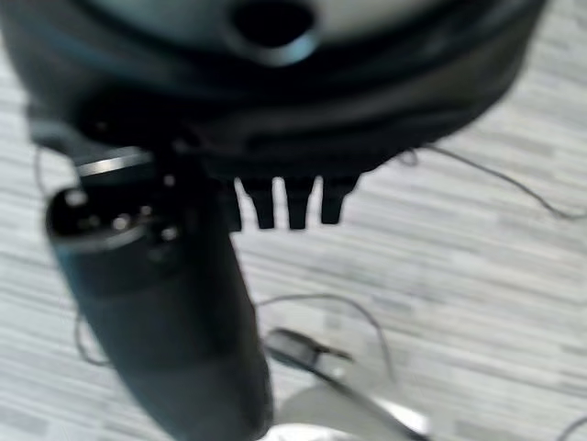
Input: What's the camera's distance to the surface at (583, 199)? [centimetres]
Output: About 75.8 centimetres.
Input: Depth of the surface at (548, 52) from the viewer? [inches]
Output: Approximately 34.7 inches.
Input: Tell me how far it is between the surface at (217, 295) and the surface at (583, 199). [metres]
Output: It comes to 1.081 metres.
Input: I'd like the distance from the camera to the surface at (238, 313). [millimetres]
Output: It's 71 millimetres away.
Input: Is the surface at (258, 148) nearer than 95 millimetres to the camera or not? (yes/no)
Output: yes
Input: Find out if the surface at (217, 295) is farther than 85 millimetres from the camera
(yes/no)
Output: no
